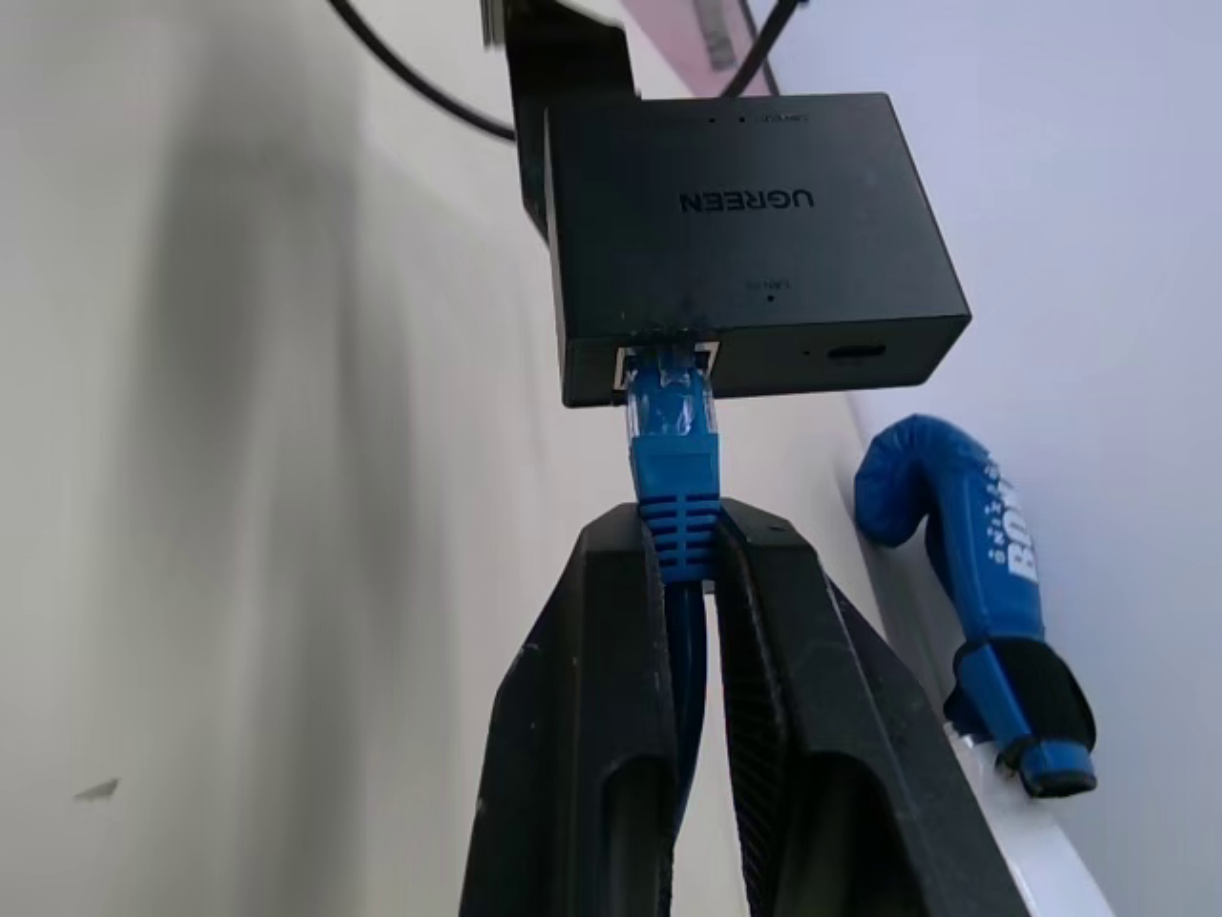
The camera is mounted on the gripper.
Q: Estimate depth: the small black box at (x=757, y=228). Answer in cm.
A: roughly 11.1cm
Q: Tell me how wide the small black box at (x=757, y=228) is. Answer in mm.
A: roughly 59mm
